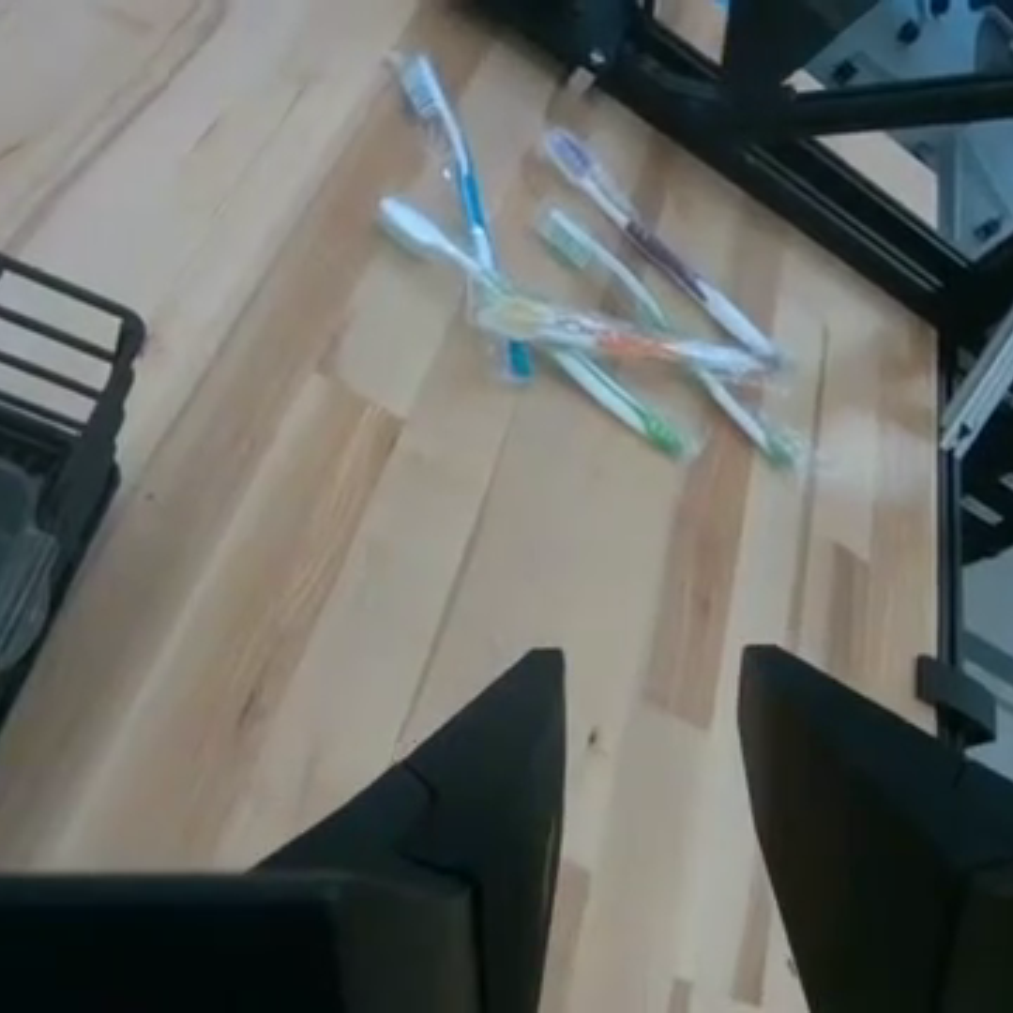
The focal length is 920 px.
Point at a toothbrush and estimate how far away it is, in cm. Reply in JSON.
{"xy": [583, 173], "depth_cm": 51.3}
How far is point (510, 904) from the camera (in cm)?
6.5
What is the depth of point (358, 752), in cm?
32.2
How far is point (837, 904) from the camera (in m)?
0.077
